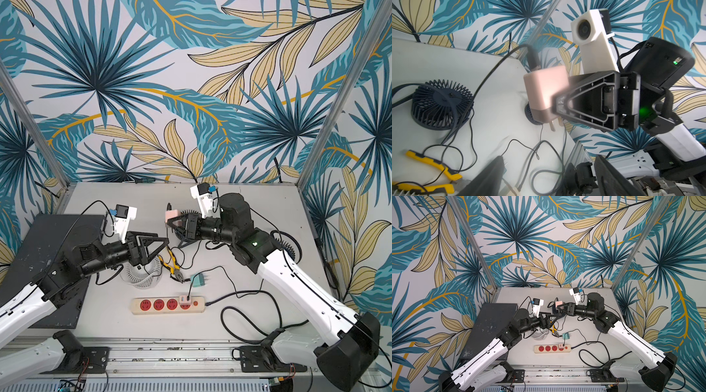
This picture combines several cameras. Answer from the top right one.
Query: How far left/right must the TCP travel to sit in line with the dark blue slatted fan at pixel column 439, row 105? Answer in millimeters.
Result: 278 to the left
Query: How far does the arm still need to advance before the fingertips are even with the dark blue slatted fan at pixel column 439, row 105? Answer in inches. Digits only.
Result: 7.1
